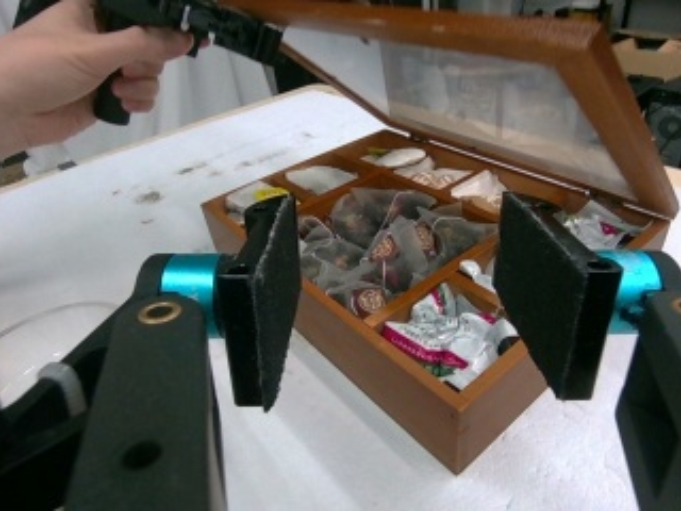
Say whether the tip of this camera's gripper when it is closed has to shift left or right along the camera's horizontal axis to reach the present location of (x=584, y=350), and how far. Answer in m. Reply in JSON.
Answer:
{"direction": "right", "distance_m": 0.030}

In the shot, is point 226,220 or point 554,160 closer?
point 554,160

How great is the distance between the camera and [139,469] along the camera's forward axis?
5.0 centimetres

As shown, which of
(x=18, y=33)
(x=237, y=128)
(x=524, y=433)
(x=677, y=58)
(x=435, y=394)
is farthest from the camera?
(x=677, y=58)

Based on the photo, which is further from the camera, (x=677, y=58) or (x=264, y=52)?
(x=677, y=58)

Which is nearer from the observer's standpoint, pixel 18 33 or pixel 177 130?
pixel 18 33

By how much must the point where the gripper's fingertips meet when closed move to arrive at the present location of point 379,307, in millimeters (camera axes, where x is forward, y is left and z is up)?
(145, -8, -21)

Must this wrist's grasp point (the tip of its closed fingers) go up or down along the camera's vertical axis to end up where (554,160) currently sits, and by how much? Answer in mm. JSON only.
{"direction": "up", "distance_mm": 69}

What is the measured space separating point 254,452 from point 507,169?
0.262 m

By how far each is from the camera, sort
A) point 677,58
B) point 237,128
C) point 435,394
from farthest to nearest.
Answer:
point 677,58 > point 237,128 > point 435,394

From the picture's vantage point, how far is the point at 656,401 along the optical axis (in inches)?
2.90

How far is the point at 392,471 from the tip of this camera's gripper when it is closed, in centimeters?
14.4

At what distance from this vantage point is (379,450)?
0.229 m

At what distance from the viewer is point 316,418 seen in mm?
249

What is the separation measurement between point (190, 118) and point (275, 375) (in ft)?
6.200

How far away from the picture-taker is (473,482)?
0.210 m

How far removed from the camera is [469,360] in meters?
0.211

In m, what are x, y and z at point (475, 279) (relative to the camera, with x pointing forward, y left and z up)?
(0.249, -0.074, -0.013)

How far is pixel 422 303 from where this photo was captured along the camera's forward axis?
0.789ft

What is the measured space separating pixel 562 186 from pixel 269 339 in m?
0.292

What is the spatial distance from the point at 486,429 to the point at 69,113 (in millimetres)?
324

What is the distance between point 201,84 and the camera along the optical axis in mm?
1781

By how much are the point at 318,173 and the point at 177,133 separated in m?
0.376

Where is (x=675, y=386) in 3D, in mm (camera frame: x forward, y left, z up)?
(62, -47, -18)

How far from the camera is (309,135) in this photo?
23.63 inches

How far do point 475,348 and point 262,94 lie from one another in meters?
1.908

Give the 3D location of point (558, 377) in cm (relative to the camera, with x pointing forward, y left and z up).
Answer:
(8.7, -4.2, -2.4)
